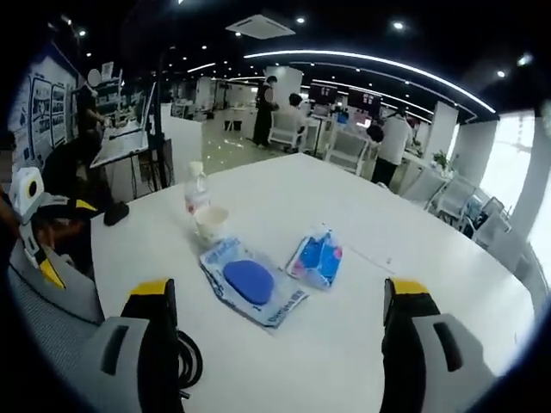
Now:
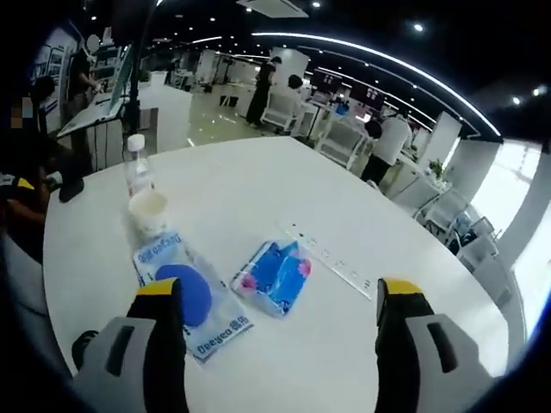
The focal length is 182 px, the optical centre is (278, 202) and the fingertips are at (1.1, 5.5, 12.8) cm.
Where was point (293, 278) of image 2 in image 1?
[331, 260]
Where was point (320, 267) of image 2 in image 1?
[349, 251]
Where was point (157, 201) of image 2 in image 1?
[218, 213]
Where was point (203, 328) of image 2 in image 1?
[271, 303]
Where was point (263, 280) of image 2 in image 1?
[310, 264]
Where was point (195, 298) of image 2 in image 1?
[258, 282]
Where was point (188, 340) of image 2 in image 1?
[259, 315]
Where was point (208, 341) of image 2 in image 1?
[276, 312]
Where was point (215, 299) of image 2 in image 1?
[276, 281]
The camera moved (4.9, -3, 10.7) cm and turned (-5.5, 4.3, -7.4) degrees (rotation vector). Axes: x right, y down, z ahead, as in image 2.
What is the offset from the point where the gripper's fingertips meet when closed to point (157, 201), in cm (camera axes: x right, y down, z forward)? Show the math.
Match in image 1: (218, 213)
Lens distortion: too large to triangulate
Estimated depth ≈ 26.2 cm
Right of the camera ≈ -20.8 cm
Down from the camera ≈ -0.2 cm
From the fingertips = (right, down, depth) - fingertips = (-20.8, -0.2, 26.2) - (1.1, 5.5, 12.8) = (-21.9, -5.7, 13.4) cm
Would the fingertips close on that exact spot? no
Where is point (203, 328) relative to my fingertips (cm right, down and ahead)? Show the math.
Match in image 1: (271, 303)
Lens distortion: too large to triangulate
Estimated depth ≈ 19.8 cm
Right of the camera ≈ -10.7 cm
Down from the camera ≈ 17.9 cm
From the fingertips = (right, down, depth) - fingertips = (-10.7, 17.9, 19.8) - (1.1, 5.5, 12.8) = (-11.8, 12.4, 7.0) cm
Would the fingertips close on that exact spot? no
